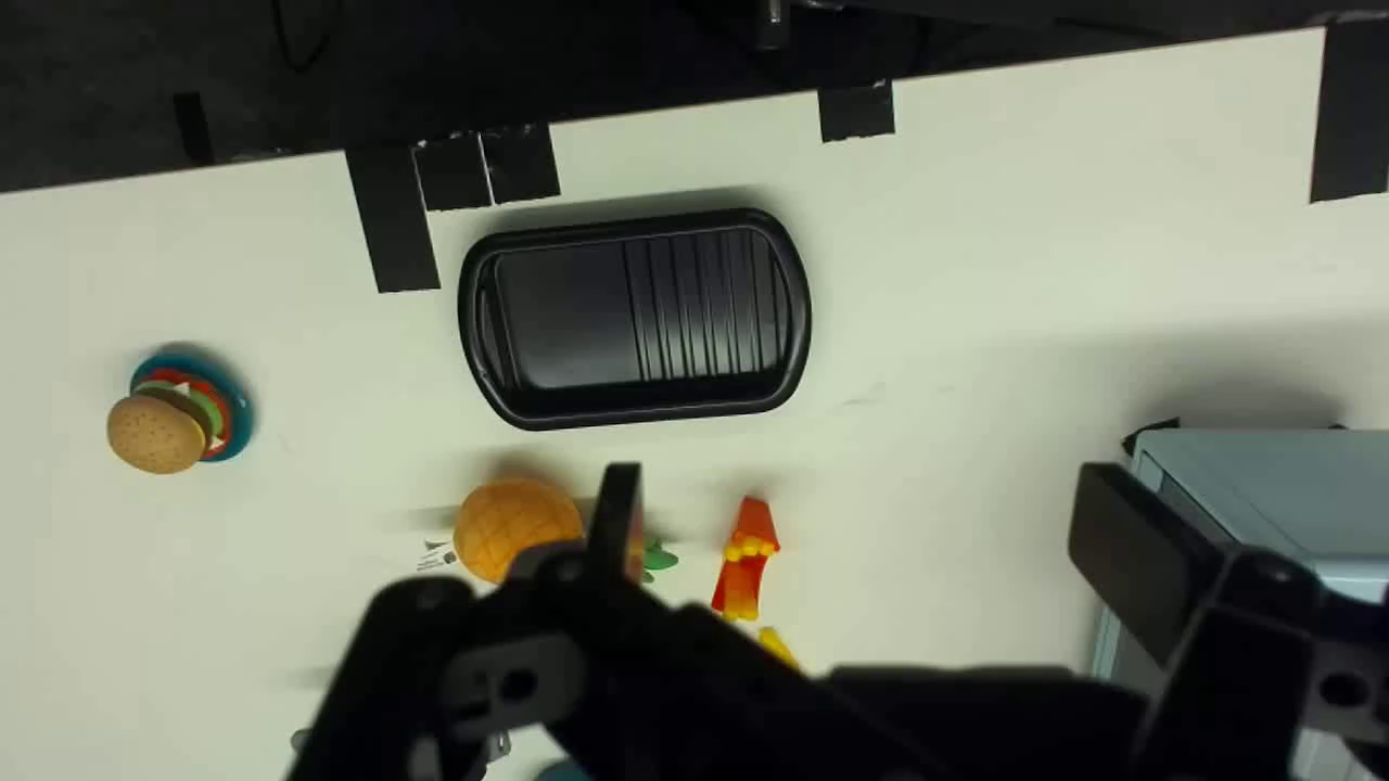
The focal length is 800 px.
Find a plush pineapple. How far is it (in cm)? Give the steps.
Position in the image: (514, 526)
Endpoints: (455, 552), (566, 491)
Size in pixels = √((566 − 455)² + (552 − 491)²) = 127 px
Physical size ≈ 9.6 cm
Distance = focal length × physical size ÷ size in pixels = 800 × 9.6 ÷ 127 = 60.5 cm
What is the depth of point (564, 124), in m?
0.56
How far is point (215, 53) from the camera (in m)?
1.39
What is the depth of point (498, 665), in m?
0.11
